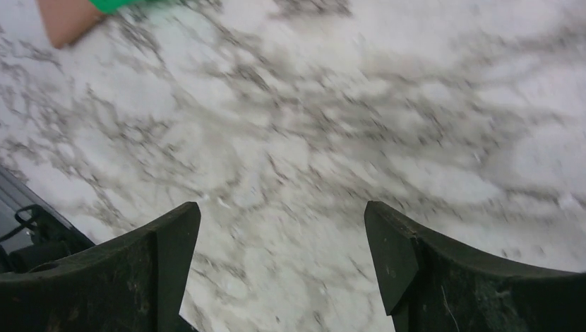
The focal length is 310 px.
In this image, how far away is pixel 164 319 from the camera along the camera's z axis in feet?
0.354

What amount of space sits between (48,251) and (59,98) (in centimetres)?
21.5

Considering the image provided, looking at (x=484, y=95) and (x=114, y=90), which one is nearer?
(x=484, y=95)

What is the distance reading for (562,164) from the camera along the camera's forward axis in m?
0.183

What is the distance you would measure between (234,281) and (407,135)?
0.762 feet

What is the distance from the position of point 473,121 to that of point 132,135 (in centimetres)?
34.9

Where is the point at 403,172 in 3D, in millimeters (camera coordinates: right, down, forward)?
(83, 4, 227)

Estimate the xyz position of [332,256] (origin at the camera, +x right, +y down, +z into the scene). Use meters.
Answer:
(0.035, 0.080, 0.267)

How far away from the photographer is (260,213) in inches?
11.60

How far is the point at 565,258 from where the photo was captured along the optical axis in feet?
0.624

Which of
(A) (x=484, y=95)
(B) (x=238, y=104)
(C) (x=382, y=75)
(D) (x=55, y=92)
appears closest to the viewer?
(A) (x=484, y=95)

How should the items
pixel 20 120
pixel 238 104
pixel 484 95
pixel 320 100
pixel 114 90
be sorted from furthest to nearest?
pixel 20 120 > pixel 114 90 > pixel 238 104 > pixel 320 100 > pixel 484 95

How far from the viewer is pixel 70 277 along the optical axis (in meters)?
0.063

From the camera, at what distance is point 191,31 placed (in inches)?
11.67

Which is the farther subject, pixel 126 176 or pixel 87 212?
pixel 87 212

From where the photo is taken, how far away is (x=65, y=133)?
42.8 centimetres

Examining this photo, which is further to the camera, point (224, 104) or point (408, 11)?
point (224, 104)

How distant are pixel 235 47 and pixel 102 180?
27.0 centimetres

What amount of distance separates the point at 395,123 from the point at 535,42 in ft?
0.306

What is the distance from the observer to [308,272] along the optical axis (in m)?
0.281

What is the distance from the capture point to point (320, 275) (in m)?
0.276

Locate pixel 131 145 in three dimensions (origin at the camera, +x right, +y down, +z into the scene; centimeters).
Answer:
(-19.3, -2.4, 36.6)

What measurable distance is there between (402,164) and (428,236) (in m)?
0.140
